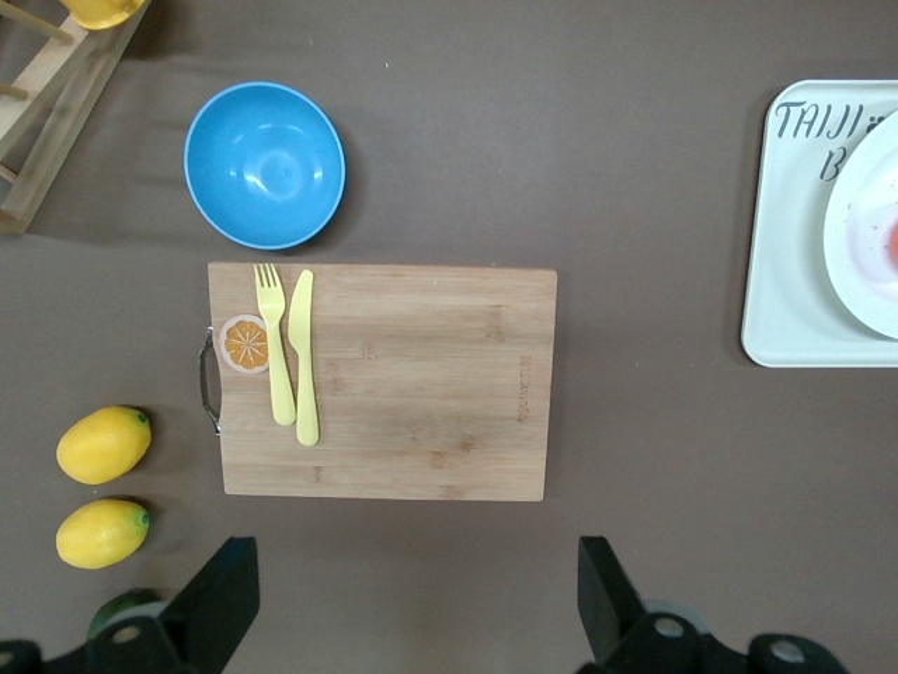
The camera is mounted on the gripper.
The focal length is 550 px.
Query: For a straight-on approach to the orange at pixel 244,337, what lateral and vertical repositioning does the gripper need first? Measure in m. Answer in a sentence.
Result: The alignment correction needed for the orange at pixel 244,337 in the tool frame is 0.19 m to the left and 0.04 m up.
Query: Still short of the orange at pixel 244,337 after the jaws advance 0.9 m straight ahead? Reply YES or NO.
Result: NO.
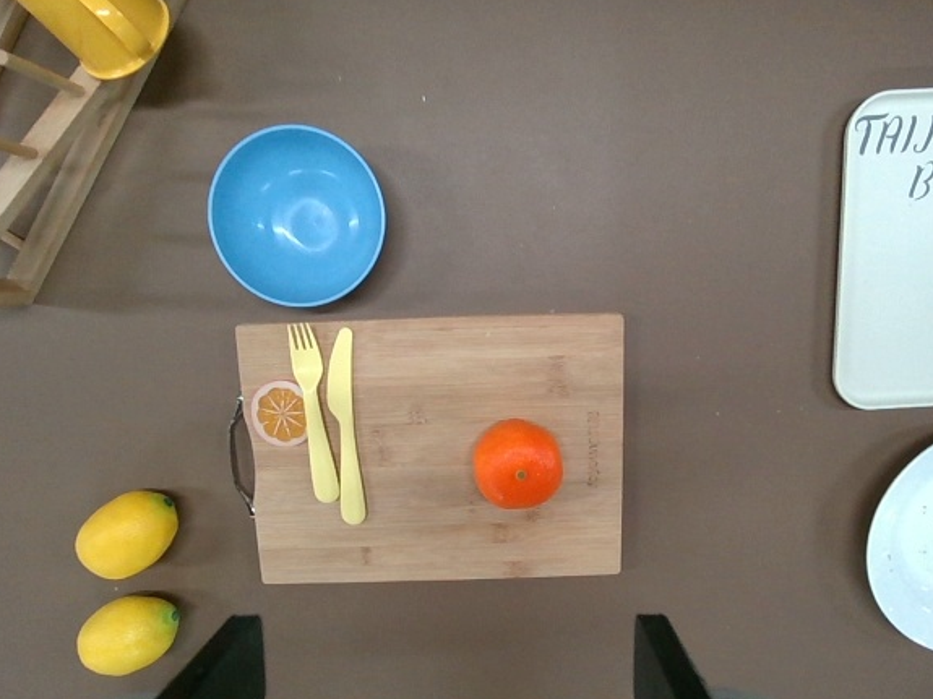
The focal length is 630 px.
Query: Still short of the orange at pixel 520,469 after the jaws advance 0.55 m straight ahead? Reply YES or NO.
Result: NO.
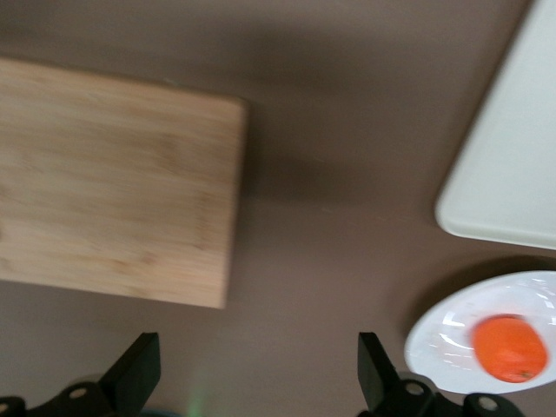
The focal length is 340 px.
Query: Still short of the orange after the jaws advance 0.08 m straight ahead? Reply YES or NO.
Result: YES.
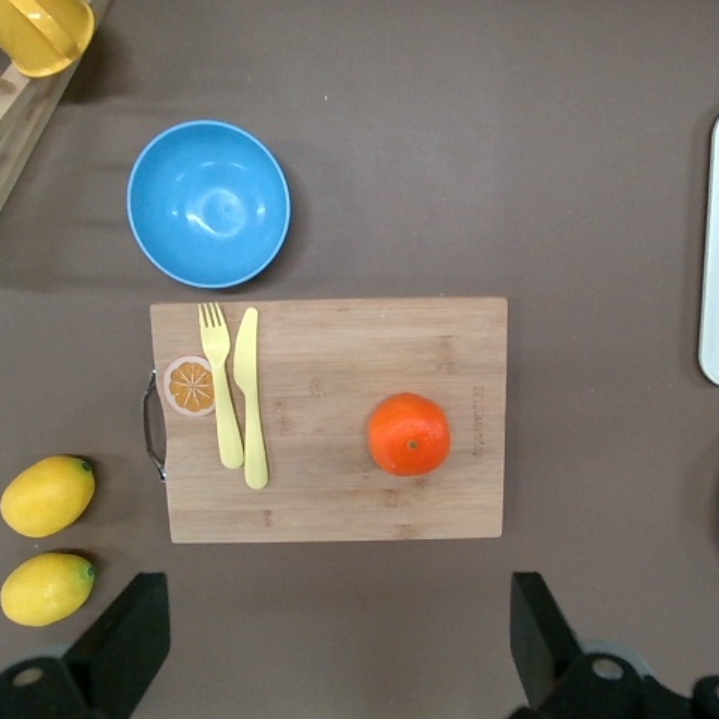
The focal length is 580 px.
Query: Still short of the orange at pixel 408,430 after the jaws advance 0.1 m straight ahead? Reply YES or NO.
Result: YES.
